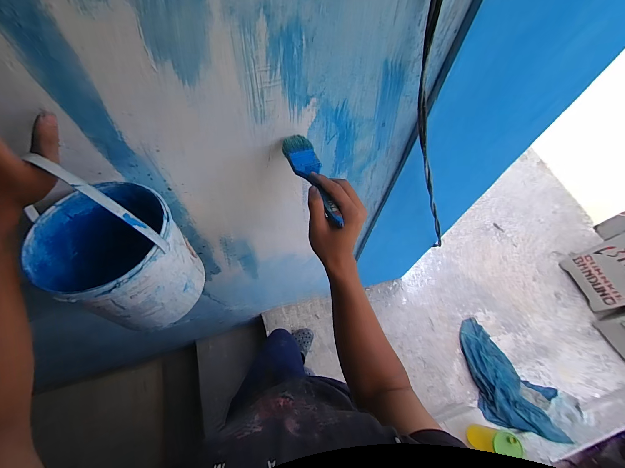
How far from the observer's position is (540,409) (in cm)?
121.5

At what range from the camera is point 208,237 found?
0.668m

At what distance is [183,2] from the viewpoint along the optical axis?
27.2cm

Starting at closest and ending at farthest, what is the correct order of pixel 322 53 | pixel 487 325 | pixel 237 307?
pixel 322 53, pixel 237 307, pixel 487 325

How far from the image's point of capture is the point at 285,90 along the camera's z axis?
1.272ft

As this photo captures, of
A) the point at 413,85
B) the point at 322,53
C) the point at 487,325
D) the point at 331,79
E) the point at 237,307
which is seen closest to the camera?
the point at 322,53

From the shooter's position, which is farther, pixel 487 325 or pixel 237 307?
pixel 487 325

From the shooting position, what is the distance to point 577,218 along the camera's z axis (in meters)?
1.643

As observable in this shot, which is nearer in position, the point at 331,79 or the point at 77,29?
the point at 77,29

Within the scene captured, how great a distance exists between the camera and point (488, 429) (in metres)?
1.065

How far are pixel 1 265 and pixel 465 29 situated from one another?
61.1 centimetres

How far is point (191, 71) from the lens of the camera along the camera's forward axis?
0.330 m

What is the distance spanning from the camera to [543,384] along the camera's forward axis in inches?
51.08

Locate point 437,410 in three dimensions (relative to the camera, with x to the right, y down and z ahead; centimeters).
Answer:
(55.9, 79.2, 127.9)

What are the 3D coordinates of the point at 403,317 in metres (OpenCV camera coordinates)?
(0.464, 0.426, 1.455)

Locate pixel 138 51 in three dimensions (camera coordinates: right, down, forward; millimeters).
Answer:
(-180, -189, 296)

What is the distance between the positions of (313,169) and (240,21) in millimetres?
193

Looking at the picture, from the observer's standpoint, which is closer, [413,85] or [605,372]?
[413,85]

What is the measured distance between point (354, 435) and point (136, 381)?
5.318 feet

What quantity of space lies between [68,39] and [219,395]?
5.255ft

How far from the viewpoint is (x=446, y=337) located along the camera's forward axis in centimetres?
141.0

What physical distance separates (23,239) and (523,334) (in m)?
1.838

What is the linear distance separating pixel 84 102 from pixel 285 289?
1.226 m
